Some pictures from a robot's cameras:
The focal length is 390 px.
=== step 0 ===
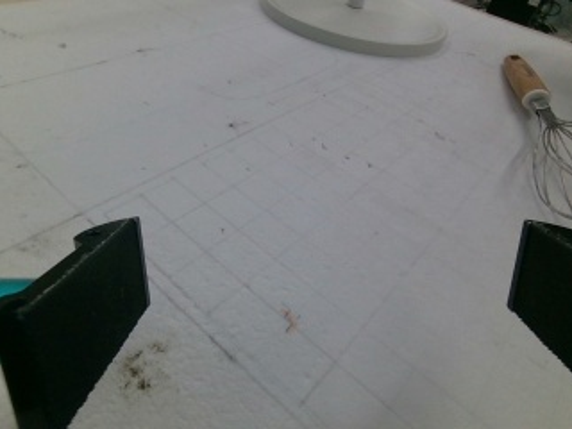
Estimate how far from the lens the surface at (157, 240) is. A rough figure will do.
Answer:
0.17 metres
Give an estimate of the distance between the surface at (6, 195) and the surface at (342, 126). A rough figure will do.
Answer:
0.20 metres
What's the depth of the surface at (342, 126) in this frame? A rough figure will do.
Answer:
0.27 metres
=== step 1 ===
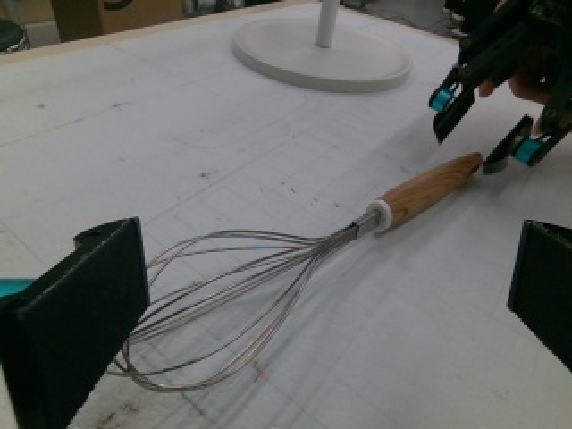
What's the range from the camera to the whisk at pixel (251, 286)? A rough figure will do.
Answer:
0.19 metres
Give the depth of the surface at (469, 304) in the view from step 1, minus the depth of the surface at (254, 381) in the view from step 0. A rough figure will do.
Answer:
0.07 metres
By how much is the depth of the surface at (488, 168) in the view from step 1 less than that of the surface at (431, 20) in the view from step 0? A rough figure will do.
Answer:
0.19 metres
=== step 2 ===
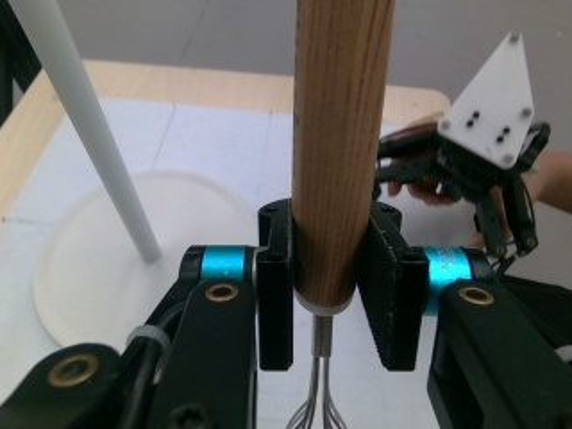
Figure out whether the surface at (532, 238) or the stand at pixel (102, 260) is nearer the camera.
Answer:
the surface at (532, 238)
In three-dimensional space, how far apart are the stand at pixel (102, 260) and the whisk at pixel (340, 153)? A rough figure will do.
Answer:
0.34 metres
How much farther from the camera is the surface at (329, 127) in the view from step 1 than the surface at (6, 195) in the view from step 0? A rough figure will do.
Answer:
0.15 metres
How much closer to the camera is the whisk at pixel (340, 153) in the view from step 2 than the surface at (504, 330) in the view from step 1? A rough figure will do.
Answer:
0.11 metres
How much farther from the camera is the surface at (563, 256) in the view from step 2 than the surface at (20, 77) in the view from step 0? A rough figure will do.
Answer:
0.79 metres
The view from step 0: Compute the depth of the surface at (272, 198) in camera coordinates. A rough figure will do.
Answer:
0.20 metres
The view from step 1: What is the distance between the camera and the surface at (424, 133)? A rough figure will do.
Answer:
0.34 metres
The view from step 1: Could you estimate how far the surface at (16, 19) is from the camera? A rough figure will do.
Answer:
1.66 metres
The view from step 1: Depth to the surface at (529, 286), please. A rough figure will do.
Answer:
0.09 metres
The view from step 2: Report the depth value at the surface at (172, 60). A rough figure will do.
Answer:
1.47 metres
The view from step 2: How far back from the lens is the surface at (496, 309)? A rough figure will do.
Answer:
0.06 metres
